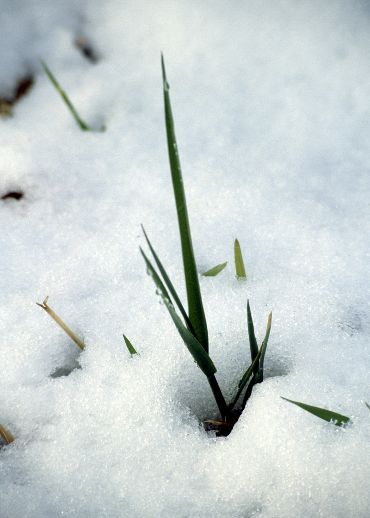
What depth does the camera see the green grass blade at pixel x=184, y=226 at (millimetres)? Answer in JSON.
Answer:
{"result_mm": 133}
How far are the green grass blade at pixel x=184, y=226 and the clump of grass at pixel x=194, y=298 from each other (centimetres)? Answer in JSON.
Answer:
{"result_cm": 2.6}
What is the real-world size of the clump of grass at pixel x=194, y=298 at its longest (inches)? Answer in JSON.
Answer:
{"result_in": 4.8}
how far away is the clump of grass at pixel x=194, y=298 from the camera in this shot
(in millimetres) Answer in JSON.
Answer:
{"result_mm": 146}
